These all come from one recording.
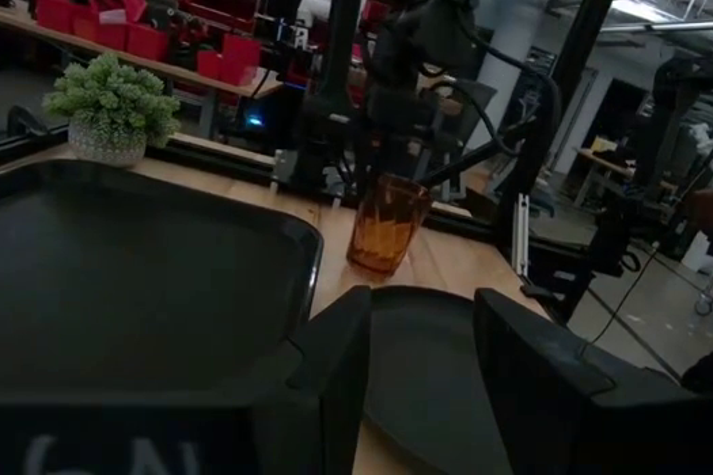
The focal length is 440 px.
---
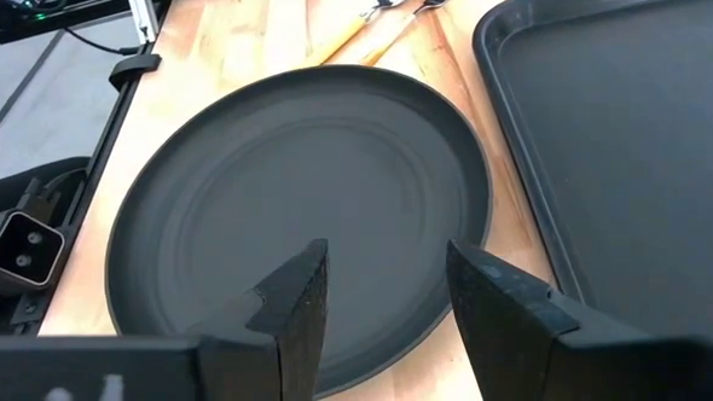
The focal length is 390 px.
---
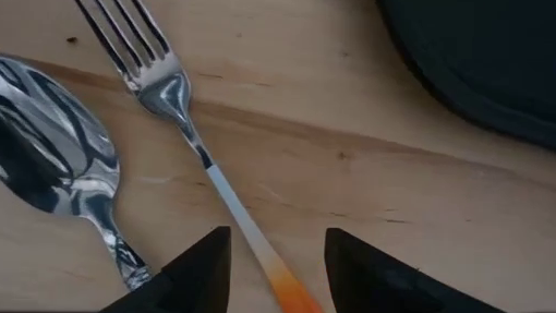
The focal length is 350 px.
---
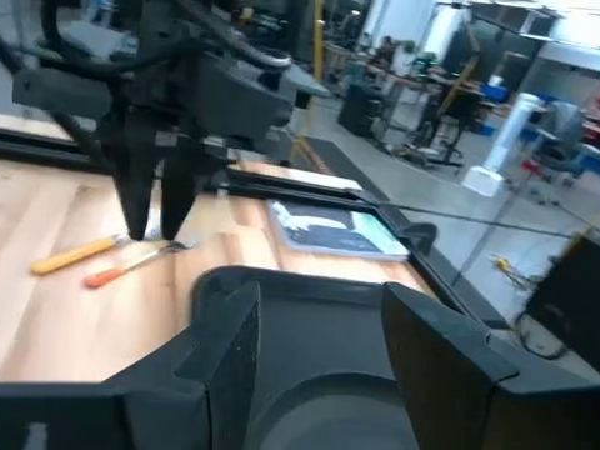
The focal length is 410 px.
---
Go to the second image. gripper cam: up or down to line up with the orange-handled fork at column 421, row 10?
up
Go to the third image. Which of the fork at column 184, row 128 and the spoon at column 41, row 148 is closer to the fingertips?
fork
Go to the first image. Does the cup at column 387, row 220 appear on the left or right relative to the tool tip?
left
